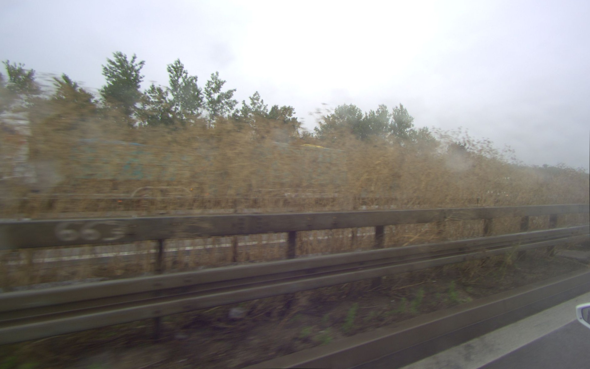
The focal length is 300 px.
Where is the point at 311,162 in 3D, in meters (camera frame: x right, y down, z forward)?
(0.17, -0.29, 3.72)

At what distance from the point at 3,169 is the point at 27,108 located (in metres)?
0.86

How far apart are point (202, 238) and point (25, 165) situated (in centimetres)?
157

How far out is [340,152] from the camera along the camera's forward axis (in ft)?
14.2

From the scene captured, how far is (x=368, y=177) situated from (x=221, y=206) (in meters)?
1.97

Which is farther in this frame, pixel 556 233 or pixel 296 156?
pixel 556 233

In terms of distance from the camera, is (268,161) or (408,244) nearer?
(268,161)

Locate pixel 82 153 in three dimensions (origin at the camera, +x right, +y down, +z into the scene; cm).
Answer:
(-210, -31, 295)

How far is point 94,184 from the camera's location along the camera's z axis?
10.1 ft

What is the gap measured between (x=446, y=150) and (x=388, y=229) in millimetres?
2037

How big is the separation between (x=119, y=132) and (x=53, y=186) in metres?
0.75

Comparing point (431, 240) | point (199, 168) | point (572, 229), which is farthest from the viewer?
point (572, 229)

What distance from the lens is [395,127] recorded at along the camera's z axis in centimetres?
4069

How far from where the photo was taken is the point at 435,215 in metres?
4.39

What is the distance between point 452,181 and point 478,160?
996 mm

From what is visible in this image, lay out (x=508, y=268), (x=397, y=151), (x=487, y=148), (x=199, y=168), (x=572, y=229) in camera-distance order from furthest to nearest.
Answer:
1. (x=572, y=229)
2. (x=487, y=148)
3. (x=508, y=268)
4. (x=397, y=151)
5. (x=199, y=168)

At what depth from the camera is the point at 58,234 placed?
219 centimetres

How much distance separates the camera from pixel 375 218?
3762 millimetres

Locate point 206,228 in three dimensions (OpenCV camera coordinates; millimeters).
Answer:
(-781, 343, 2619)

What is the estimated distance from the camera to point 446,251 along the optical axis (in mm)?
4177

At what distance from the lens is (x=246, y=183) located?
313cm

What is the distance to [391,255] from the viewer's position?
3.66 meters

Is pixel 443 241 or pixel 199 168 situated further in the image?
pixel 443 241
